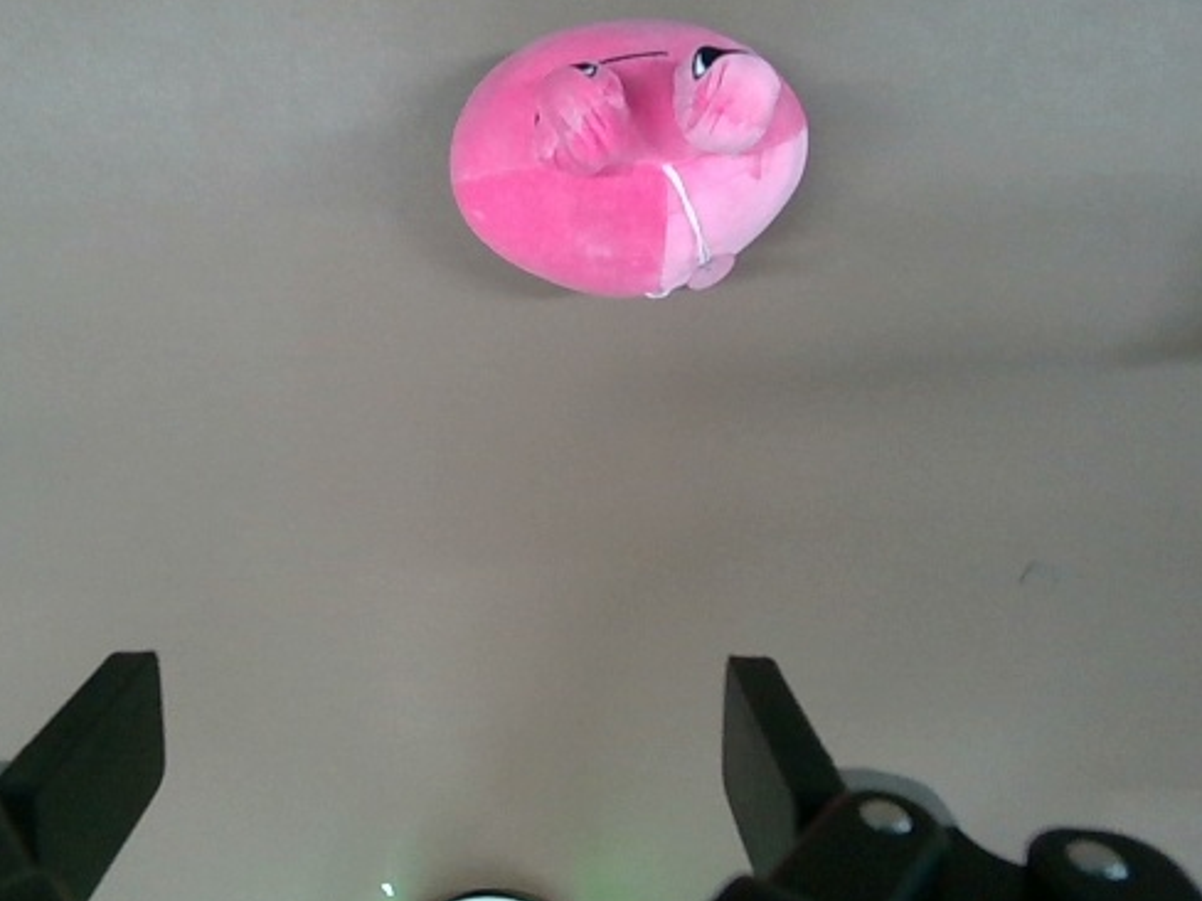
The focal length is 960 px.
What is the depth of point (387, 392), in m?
0.640
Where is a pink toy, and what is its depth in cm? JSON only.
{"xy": [624, 151], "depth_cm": 44.1}
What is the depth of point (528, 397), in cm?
63.7
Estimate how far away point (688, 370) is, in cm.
62.9
